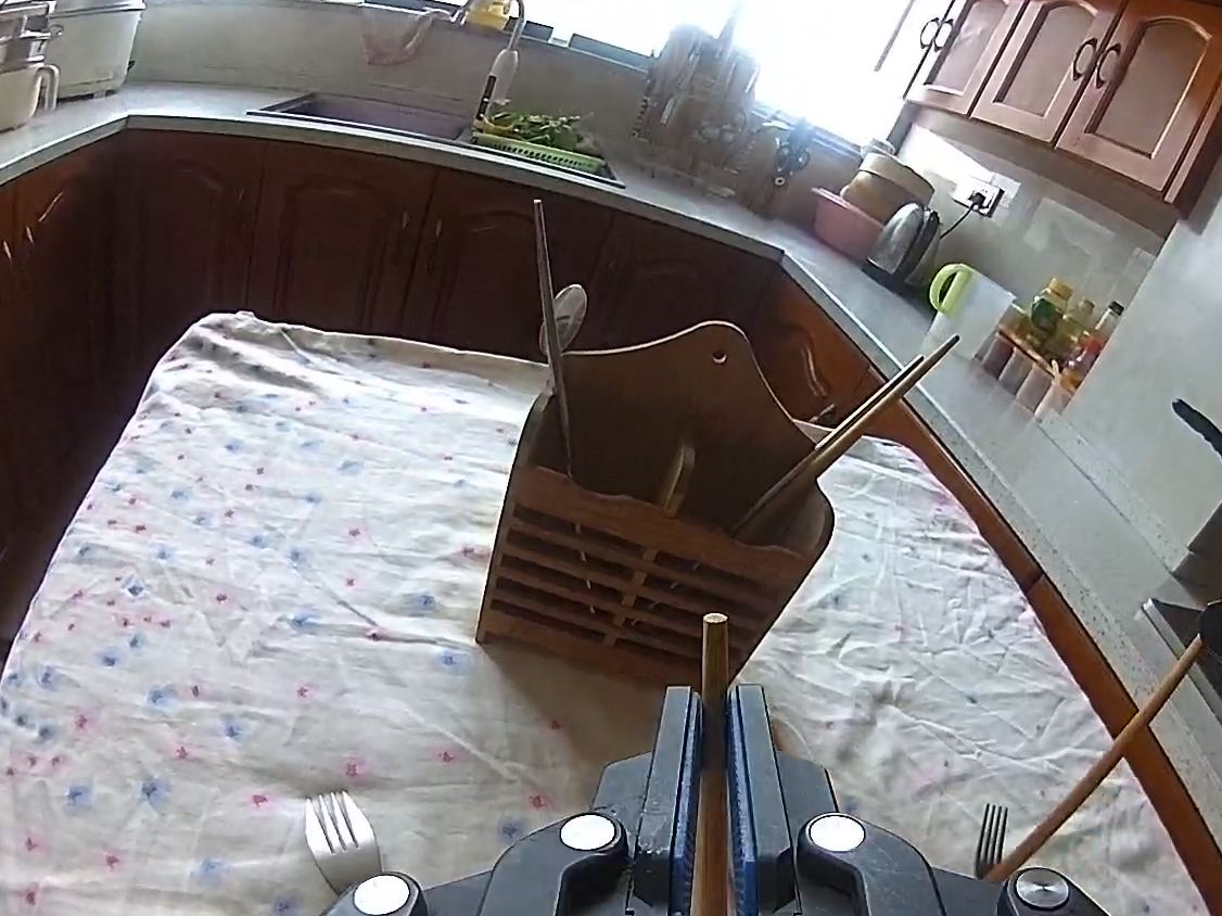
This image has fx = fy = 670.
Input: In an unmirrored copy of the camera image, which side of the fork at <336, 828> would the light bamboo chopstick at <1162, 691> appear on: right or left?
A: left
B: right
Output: B: right
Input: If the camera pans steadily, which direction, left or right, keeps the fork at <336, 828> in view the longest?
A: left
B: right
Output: A: left
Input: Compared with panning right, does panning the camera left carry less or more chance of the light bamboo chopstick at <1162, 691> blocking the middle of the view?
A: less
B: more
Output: A: less
